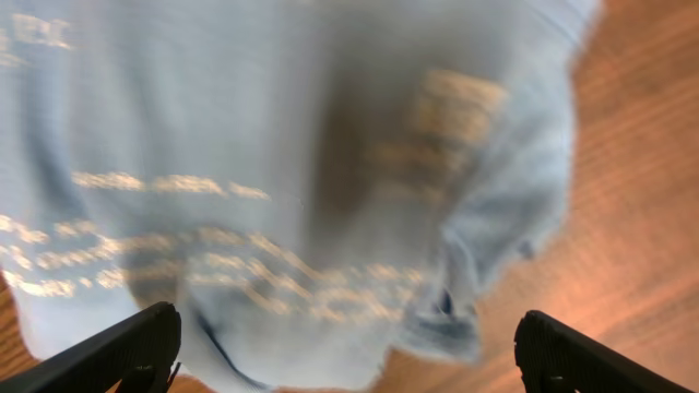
- Estimate how far from the lens point (655, 245) is.
- 14.5 cm, roughly.
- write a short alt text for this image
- A blurry close-up of crumpled blue-grey fabric with yellowish print, seen between two dark gripper fingers.
- is the blurred shirt seen at (273, 186) closer than 30 cm to the camera
- Yes.
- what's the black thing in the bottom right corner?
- a gripper finger
- How far does the camera sit from point (134, 378)?
- Looks like 8.0 cm.
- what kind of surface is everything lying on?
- It looks like a brown wooden surface with visible grain.
